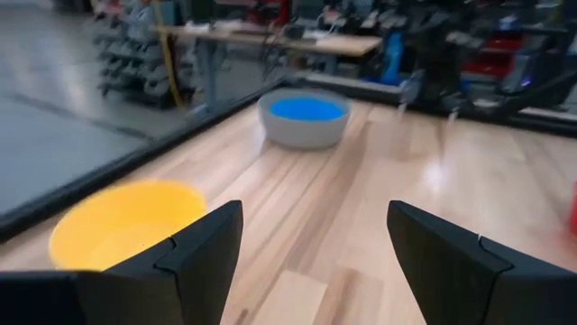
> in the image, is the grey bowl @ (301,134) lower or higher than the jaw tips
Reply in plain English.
In the image, the grey bowl @ (301,134) appears higher than the jaw tips.
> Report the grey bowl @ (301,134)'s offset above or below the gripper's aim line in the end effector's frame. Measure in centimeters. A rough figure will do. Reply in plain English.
The up/down offset of the grey bowl @ (301,134) from the tool axis, in the gripper's own frame, is 6 cm down.
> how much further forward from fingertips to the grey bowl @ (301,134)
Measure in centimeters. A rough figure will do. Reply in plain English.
For the fingertips to be even with the grey bowl @ (301,134), the arm must advance 34 cm.
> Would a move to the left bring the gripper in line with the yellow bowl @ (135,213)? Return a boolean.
true
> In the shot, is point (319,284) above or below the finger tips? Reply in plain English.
Point (319,284) appears below the finger tips in the shot.
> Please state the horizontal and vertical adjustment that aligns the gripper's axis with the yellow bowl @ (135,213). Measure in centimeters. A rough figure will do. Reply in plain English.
The alignment correction needed for the yellow bowl @ (135,213) in the end effector's frame is 17 cm left and 9 cm down.
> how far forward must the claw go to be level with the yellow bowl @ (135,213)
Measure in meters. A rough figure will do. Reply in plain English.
To be level with the yellow bowl @ (135,213), the gripper must still advance 0.17 m.
